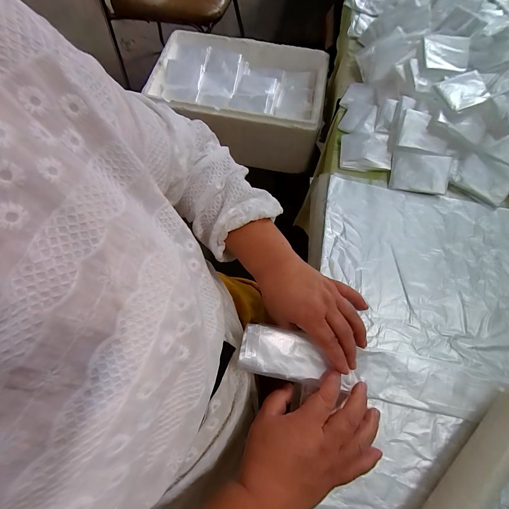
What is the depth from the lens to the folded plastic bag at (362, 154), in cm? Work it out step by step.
Edge pixels: (339, 153), (391, 153)
Actual size parallel to the image plane ≈ 9.1 cm
Size in the image = 391 - 339 = 52 px
Focal length ≈ 260 px
Depth = focal length · actual size / size in the image = 260 · 9.1 / 52 = 45.5 cm
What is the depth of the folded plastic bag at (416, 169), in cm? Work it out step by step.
Edge pixels: (391, 167), (449, 176)
Actual size parallel to the image plane ≈ 9.6 cm
Size in the image = √((449 - 391)² + (176 - 167)²) = 59 px
Depth = focal length · actual size / size in the image = 260 · 9.6 / 59 = 42.3 cm
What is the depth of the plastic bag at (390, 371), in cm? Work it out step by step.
Edge pixels: (241, 346), (492, 398)
Actual size parallel to the image plane ≈ 32.4 cm
Size in the image = √((492 - 241)² + (398 - 346)²) = 256 px
Depth = focal length · actual size / size in the image = 260 · 32.4 / 256 = 32.9 cm
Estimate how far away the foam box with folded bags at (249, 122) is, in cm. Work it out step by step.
Edge pixels: (143, 88), (322, 116)
Actual size parallel to the image plane ≈ 47.2 cm
Size in the image = √((322 - 143)² + (116 - 88)²) = 181 px
Depth = focal length · actual size / size in the image = 260 · 47.2 / 181 = 67.8 cm
